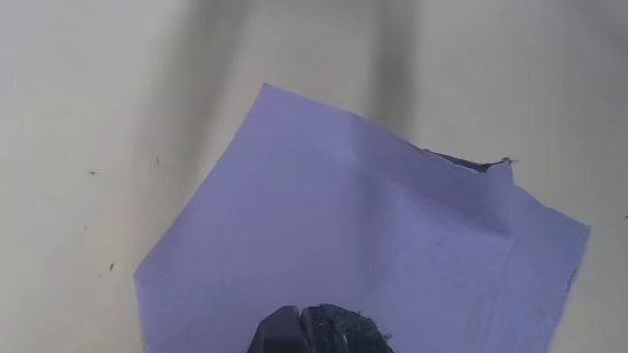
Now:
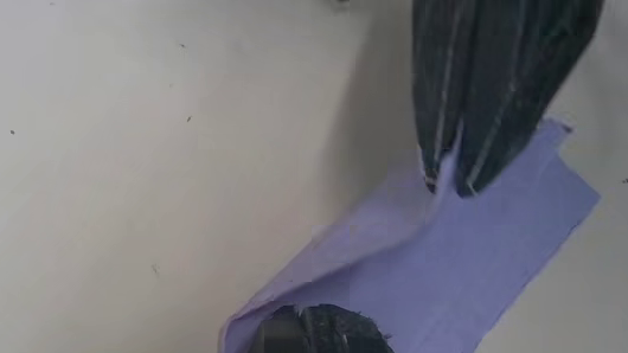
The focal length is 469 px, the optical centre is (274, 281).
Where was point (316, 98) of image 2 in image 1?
[217, 136]
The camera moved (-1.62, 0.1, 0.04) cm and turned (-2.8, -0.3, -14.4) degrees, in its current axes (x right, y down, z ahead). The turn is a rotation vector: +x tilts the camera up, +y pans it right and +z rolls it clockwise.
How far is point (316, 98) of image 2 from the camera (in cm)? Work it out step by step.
Match in image 1: (217, 136)
Lens distortion: small
Corrected for the turn = (217, 136) rotated by (2.8, 0.3, 14.4) degrees = (260, 101)
Parallax in x = 260 − 316 = -56 px
Pixels from centre = 260 − 274 = -14 px
Depth = (focal length × move right − pixels from centre × move ahead) / parallax = (469 × (-1.62) − (-14) × 0.04) / (-56) = (-759.78 − (-0.56)) / (-56) = -759.22 / (-56) = 13.6 cm
